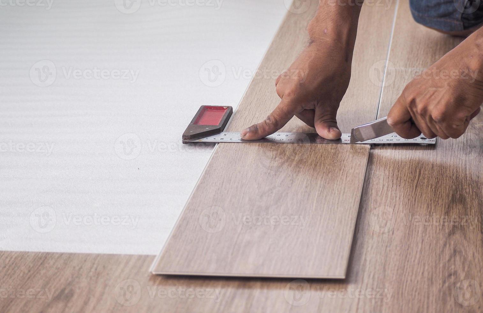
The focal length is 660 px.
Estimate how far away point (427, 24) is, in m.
1.019
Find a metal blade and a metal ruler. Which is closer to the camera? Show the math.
Metal blade: at (370, 130), depth ~ 74.5 cm
Metal ruler: at (221, 117), depth ~ 83.6 cm
Comparison: 74.5 < 83.6
Answer: metal blade
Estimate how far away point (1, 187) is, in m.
0.755
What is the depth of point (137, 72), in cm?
100.9
